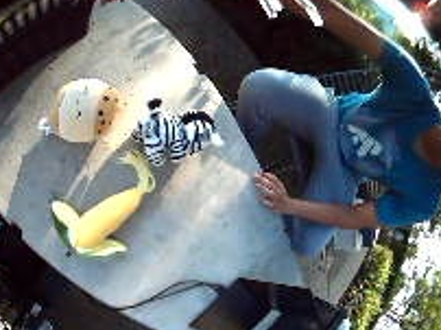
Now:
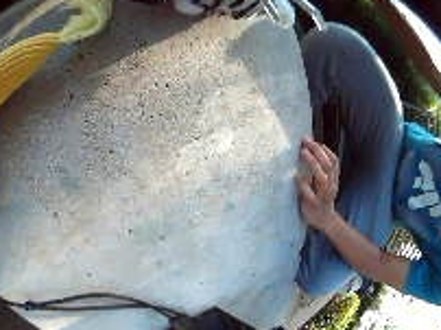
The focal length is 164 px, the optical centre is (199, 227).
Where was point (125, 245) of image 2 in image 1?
[187, 255]
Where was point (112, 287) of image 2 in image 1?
[185, 277]
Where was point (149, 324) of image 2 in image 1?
[205, 298]
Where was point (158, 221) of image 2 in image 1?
[198, 241]
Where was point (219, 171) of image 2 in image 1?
[216, 212]
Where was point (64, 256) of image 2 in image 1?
[162, 269]
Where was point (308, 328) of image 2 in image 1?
[351, 295]
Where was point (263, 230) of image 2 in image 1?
[249, 229]
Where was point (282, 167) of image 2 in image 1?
[248, 195]
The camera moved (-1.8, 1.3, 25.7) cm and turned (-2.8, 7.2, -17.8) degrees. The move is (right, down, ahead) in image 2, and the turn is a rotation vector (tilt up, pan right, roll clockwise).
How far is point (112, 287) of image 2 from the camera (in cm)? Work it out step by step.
Match in image 1: (185, 277)
Lens distortion: too large to triangulate
Estimated depth ≈ 20.0 cm
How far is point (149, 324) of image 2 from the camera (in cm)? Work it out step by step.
Match in image 1: (205, 298)
Lens distortion: too large to triangulate
Estimated depth ≈ 27.4 cm
